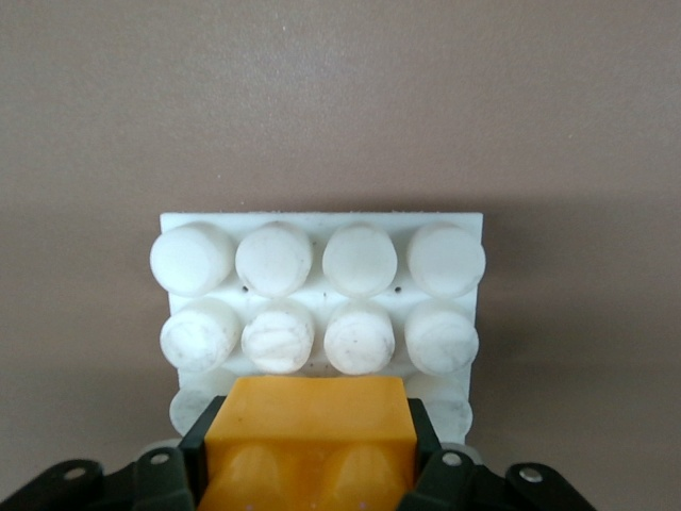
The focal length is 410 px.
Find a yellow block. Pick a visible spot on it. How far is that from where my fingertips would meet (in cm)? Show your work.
Where the fingertips would meet: at (317, 416), depth ≈ 16.4 cm
Yellow block: at (310, 441), depth ≈ 11.7 cm
Forward = object depth - fingertip depth = 11.7 - 16.4 = -4.7 cm
Right of the fingertips ≈ 0.1 cm
Down from the fingertips ≈ -1.1 cm
Distance = √(forward² + right² + down²) = √((-4.7)² + 0.1² + (-1.1)²) = 4.8 cm
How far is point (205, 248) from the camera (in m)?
0.151
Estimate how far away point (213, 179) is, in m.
0.166
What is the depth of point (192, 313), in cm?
15.8
